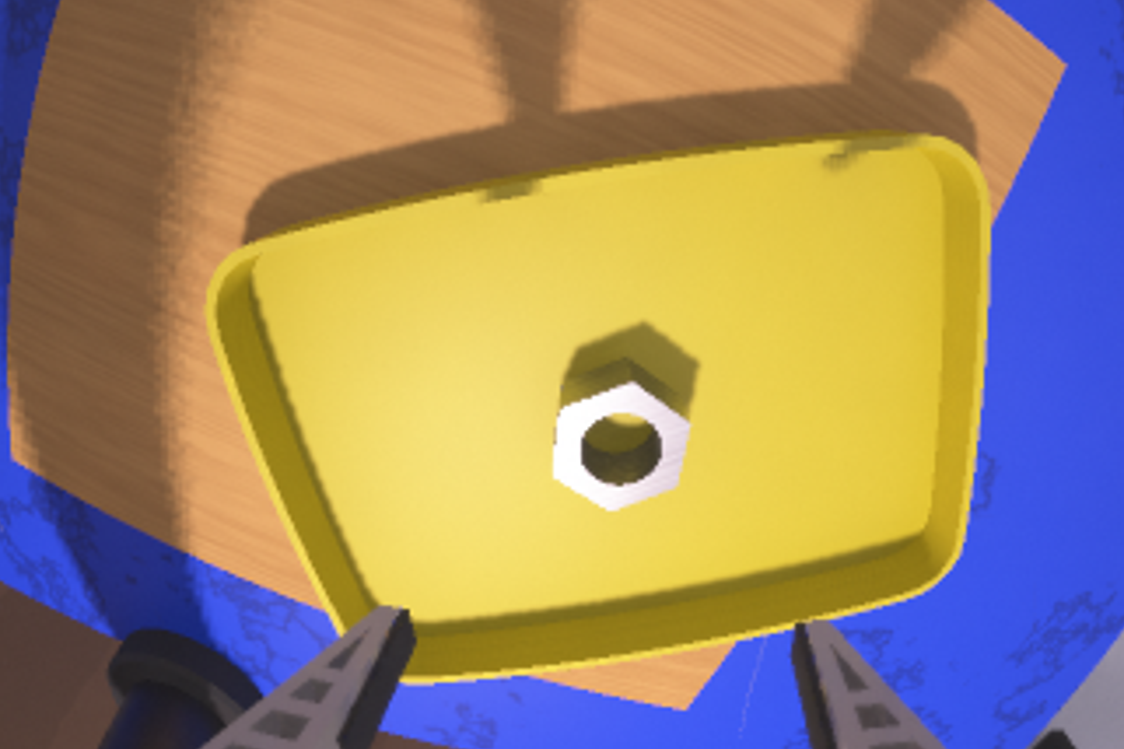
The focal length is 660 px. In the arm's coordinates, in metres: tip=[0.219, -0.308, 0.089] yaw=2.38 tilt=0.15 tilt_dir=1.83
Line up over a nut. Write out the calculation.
Nut: pixel (621, 467)
Going straight down, the gripper lands at: (585, 411)
Error right in the image ≈ 0.011 m
Error up in the image ≈ -0.026 m
Image right, in the arm's axes = (cos(yaw), sin(yaw)) = (cos(2.38), sin(2.38)) = (-0.724, 0.690)
Image up, in the arm's axes = (-sin(yaw), cos(yaw)) = (-0.690, -0.724)
Move = error right · image right + error up · image up = 0.011 · (-0.724, 0.690) + (-0.026) · (-0.690, -0.724) = (0.010, 0.026) m
New position = tip + move = (0.219, -0.308) + (0.010, 0.026) = (0.229, -0.282) m
Distance to move = √(0.010² + 0.026²) = 0.028 m
Lined up before the move (within 0.02 m)? 0.028 ≥ 0.02, so no
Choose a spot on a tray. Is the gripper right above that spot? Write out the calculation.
Tray: pixel (670, 278)
Going straight down, the gripper lands at: (585, 411)
Error right in the image ≈ 0.028 m
Error up in the image ≈ 0.033 m
Image right, in the arm's axes = (cos(yaw), sin(yaw)) = (cos(2.38), sin(2.38)) = (-0.724, 0.690)
Image up, in the arm's axes = (-sin(yaw), cos(yaw)) = (-0.690, -0.724)
Move = error right · image right + error up · image up = 0.028 · (-0.724, 0.690) + 0.033 · (-0.690, -0.724) = (-0.043, -0.005) m
New position = tip + move = (0.219, -0.308) + (-0.043, -0.005) = (0.176, -0.313) m
Distance to move = √((-0.043)² + (-0.005)²) = 0.043 m
Lined up (within 0.02 m)? 0.043 ≥ 0.02, so no
